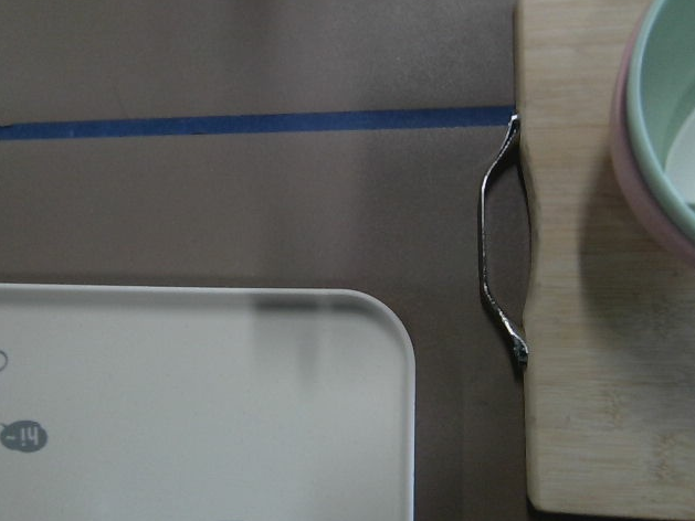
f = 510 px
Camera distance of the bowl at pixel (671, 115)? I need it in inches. 7.6 in
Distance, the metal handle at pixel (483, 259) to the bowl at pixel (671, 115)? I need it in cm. 9.3 cm
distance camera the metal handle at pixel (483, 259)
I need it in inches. 9.3 in
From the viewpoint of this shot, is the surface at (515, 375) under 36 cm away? yes
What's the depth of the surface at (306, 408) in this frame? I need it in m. 0.244 m
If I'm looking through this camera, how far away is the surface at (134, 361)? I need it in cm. 26.1 cm
